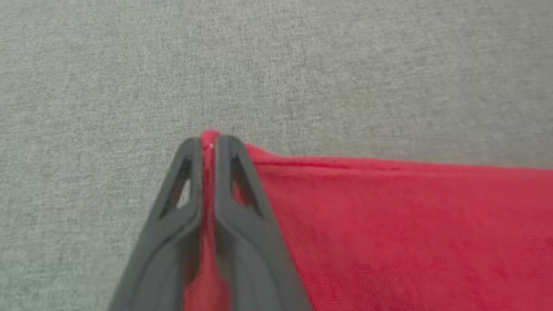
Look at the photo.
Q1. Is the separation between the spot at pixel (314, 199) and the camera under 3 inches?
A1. No.

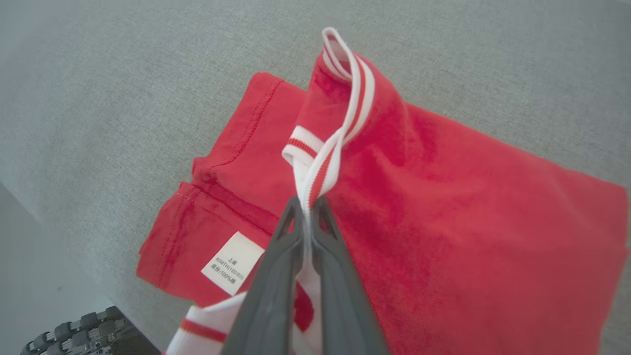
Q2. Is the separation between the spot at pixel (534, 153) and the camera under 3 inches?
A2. No.

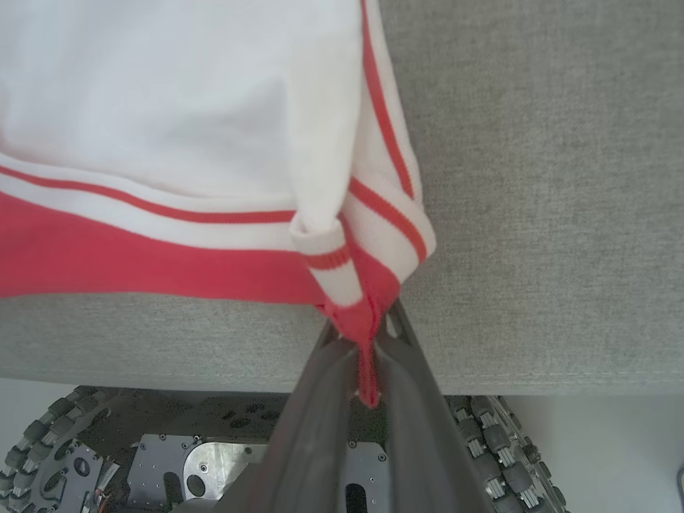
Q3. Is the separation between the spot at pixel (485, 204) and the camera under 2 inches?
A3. No.

